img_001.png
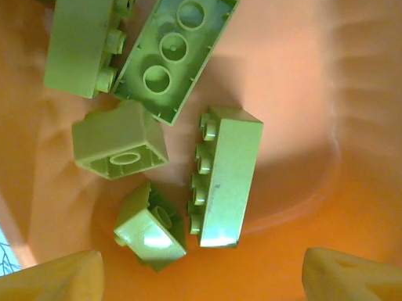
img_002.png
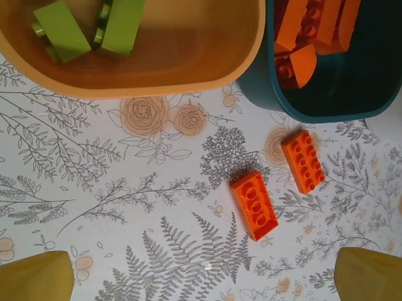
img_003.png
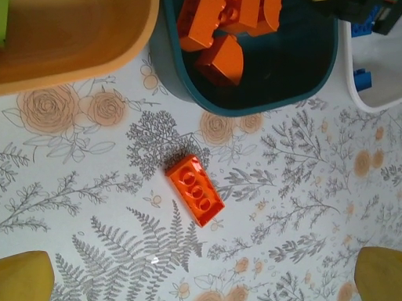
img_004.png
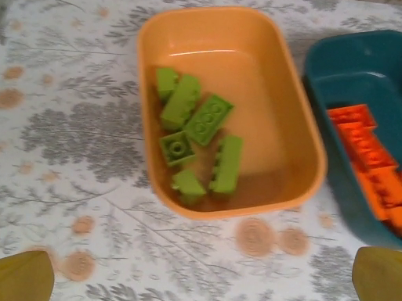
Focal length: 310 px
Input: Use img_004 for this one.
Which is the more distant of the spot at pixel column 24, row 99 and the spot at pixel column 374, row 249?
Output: the spot at pixel column 24, row 99
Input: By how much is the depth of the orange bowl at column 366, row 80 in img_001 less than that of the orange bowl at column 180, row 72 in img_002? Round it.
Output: 4 in
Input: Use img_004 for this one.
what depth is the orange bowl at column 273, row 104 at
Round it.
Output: approximately 15 in
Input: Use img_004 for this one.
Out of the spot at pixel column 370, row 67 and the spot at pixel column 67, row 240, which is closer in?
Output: the spot at pixel column 67, row 240
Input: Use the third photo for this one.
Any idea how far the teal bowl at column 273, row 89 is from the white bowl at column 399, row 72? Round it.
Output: approximately 8 in
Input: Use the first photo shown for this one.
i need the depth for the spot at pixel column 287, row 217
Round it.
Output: approximately 7 in
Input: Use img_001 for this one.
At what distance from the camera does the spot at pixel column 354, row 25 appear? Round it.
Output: approximately 6 in
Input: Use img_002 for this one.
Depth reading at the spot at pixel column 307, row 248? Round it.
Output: approximately 14 in
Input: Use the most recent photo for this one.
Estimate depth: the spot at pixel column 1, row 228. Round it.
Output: approximately 12 in
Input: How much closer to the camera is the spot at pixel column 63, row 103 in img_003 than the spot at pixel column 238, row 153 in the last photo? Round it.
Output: 4 in
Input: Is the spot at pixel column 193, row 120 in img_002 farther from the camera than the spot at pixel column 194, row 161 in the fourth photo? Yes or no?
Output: no
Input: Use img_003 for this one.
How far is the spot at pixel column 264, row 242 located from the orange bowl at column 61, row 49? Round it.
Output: approximately 11 in
